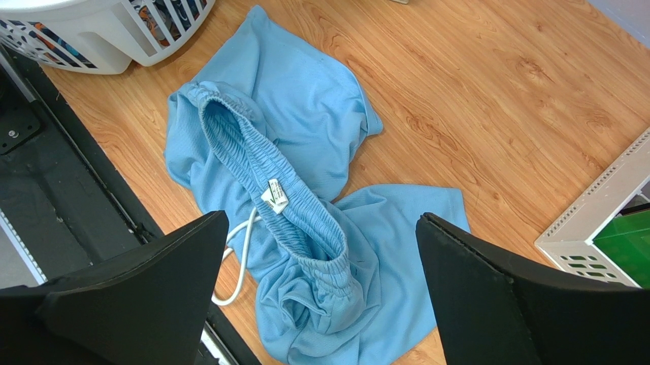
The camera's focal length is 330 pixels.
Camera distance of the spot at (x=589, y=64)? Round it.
48cm.
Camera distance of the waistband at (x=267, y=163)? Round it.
39cm.
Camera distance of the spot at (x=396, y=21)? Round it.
50cm.
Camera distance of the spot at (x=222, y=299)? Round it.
42cm.
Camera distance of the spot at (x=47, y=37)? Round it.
36cm.
